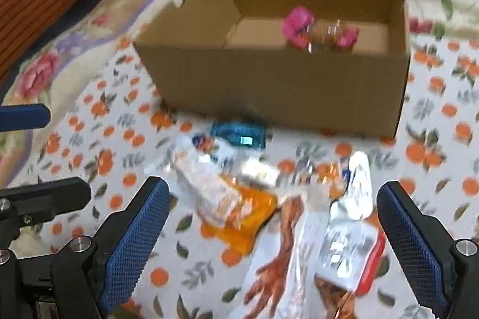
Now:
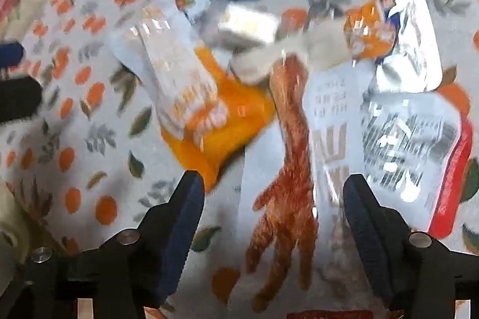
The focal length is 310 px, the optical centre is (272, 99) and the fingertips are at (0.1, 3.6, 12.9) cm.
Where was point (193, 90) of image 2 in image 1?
[228, 197]
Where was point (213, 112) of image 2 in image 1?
[243, 208]
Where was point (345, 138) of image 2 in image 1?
[312, 244]
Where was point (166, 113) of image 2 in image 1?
[210, 213]
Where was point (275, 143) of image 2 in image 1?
[276, 241]
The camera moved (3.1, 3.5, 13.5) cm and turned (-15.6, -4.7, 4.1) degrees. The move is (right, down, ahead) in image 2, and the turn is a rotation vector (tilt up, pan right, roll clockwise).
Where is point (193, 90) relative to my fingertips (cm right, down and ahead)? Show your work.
In image 1: (228, 197)
Lens distortion: small
With the camera's turn undone = (228, 197) rotated by (15.6, 4.7, -4.1) degrees = (259, 111)
Shift in x = 259 - 193 = 66 px
Pixels from centre = 259 - 272 = -13 px
Depth = (focal length * move right - pixels from centre * move ahead) / shift = (310 * 3.1 - (-13) * 13.5) / 66 = (961 - (-175.5)) / 66 = 1136.5 / 66 = 17.2 cm
Right of the camera = (x - centre x) * depth / focal length = (193 - 272) * 17.2 / 310 = -4.4 cm
Down from the camera = (y - centre y) * depth / focal length = (90 - 99) * 17.2 / 310 = -0.5 cm
From the fingertips = (right, down, depth) - fingertips = (-4.4, -0.5, 17.2) - (0.1, 3.6, 12.9) = (-4.5, -4.1, 4.3) cm
Is that point where the fingertips would close? no
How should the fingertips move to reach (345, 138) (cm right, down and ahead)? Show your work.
In image 1: (312, 244)
Lens distortion: too large to triangulate
Estimated depth ~ 13.9 cm
Right of the camera = (x - centre x) * depth / focal length = (345 - 272) * 13.9 / 310 = 3.3 cm
Down from the camera = (y - centre y) * depth / focal length = (138 - 99) * 13.9 / 310 = 1.7 cm
From the fingertips = (right, down, depth) - fingertips = (3.3, 1.7, 13.9) - (0.1, 3.6, 12.9) = (3.2, -1.9, 1.0) cm
Is that point where the fingertips would close? maybe
